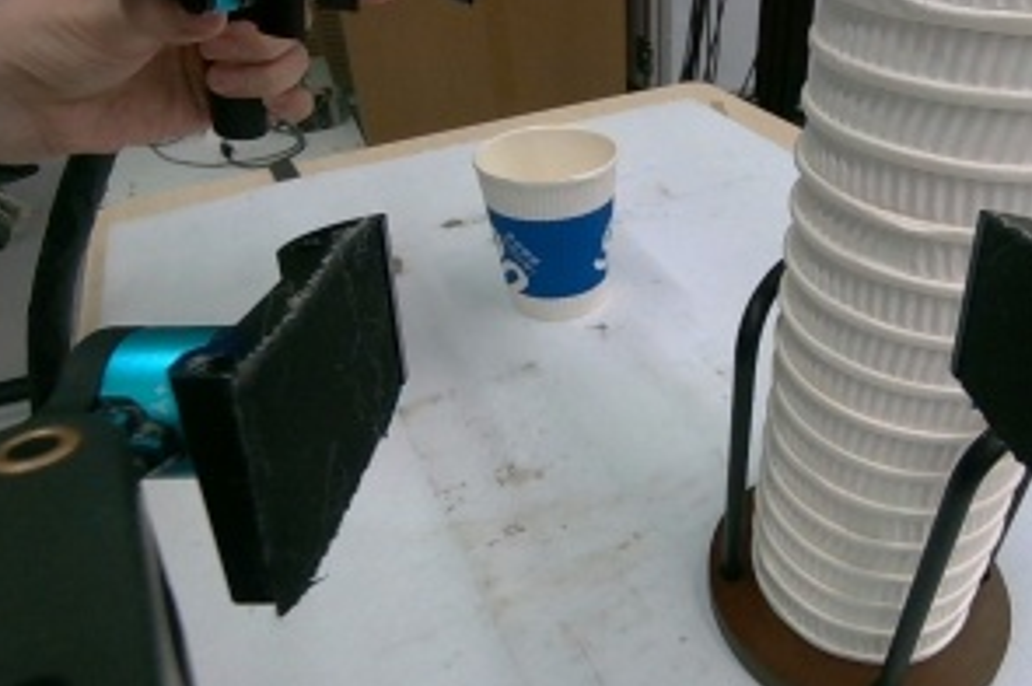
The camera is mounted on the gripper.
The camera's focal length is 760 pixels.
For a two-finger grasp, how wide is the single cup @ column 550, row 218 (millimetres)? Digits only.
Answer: 64
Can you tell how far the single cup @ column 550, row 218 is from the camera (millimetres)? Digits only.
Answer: 393
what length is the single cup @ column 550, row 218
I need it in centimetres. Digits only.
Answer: 10.8
